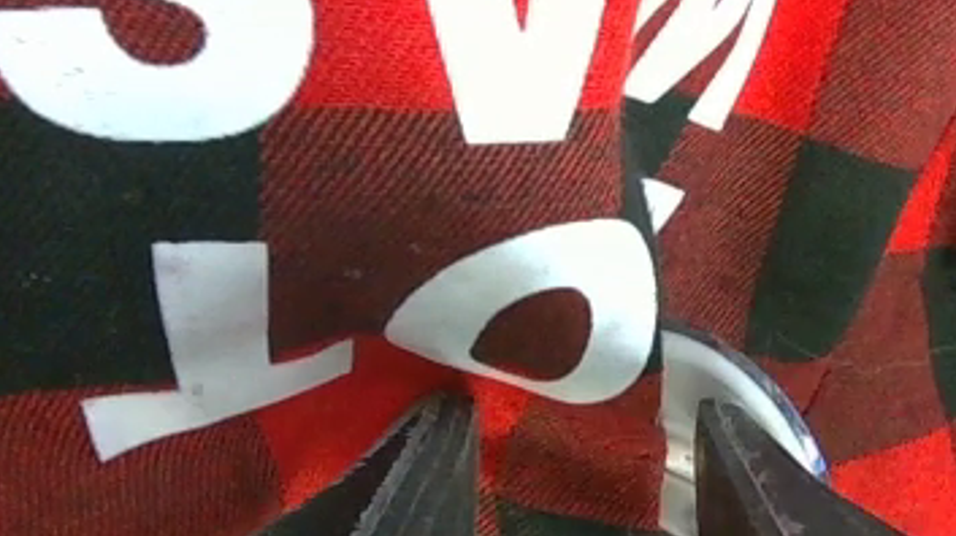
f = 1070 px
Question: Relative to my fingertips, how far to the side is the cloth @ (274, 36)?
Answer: left: 2.6 centimeters

